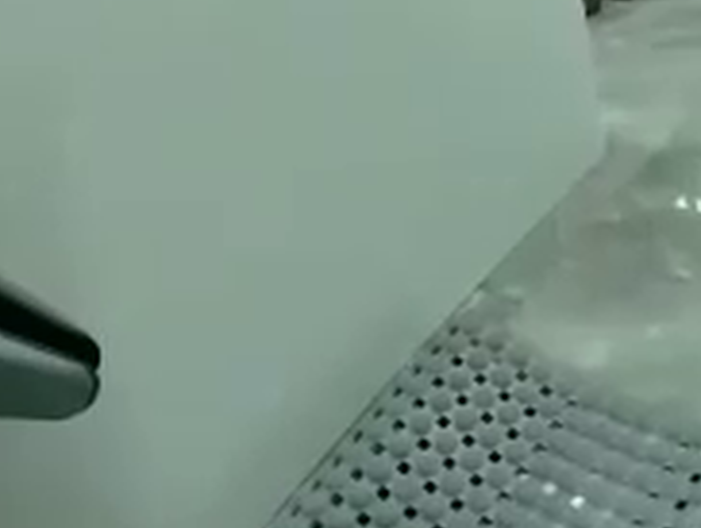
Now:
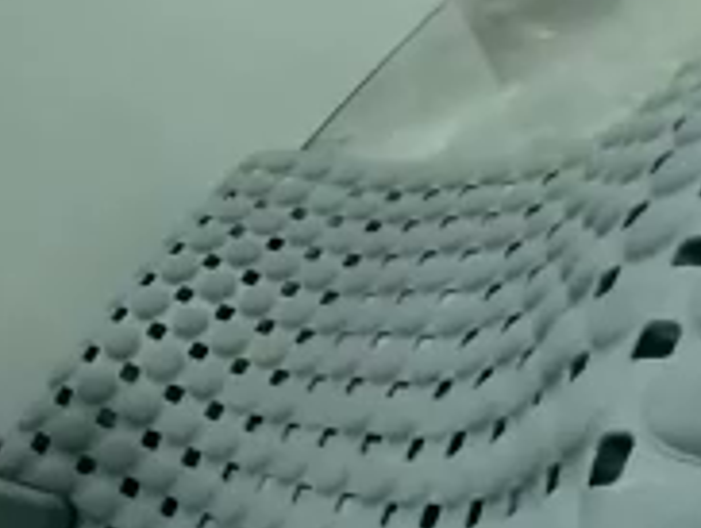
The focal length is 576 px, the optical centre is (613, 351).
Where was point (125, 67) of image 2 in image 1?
[373, 219]
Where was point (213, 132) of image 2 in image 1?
[420, 272]
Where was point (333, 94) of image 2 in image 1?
[504, 240]
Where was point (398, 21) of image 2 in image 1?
[563, 176]
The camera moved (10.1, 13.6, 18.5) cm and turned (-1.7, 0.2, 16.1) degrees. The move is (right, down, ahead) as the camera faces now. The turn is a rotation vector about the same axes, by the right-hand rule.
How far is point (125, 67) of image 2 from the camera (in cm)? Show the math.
Same point in image 1: (373, 219)
Lens distortion: too large to triangulate
Depth ≈ 32.0 cm
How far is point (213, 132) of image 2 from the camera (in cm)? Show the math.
Same point in image 1: (420, 272)
Lens distortion: too large to triangulate
Depth ≈ 39.4 cm
